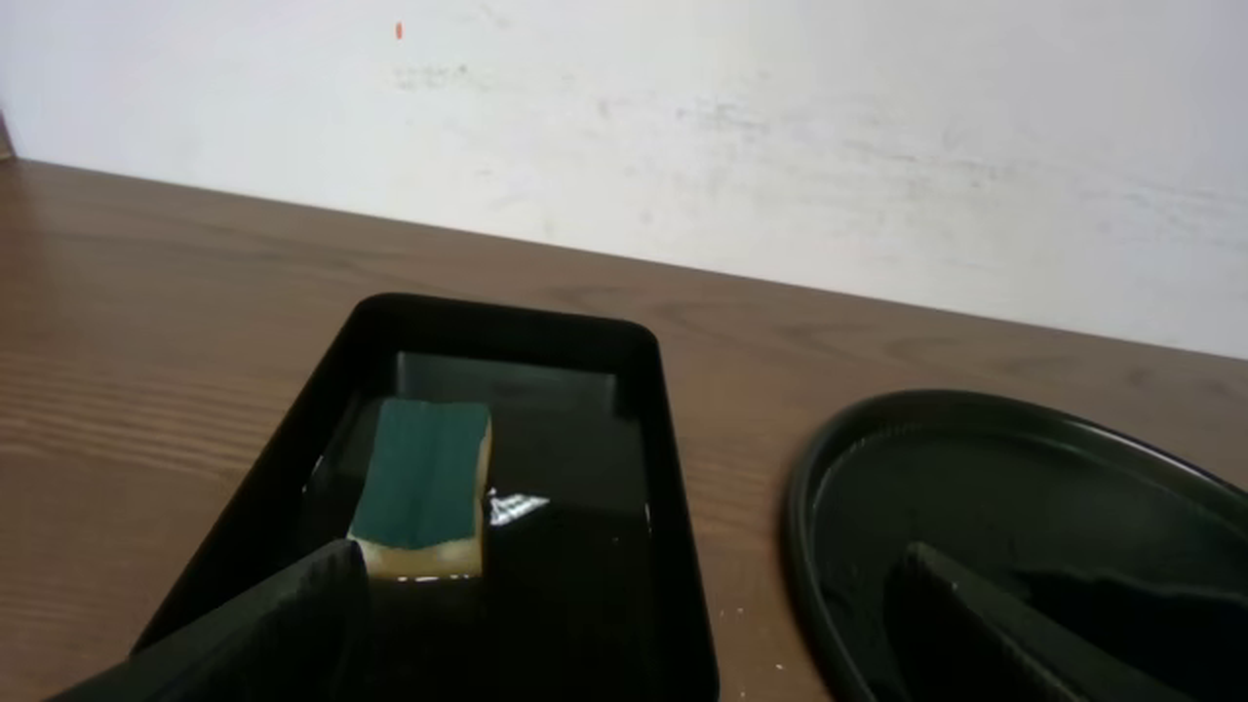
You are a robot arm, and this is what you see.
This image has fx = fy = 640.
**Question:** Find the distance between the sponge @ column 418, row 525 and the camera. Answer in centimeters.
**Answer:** Close to 27.7 cm.

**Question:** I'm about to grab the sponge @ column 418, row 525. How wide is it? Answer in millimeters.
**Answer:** My estimate is 53 mm.

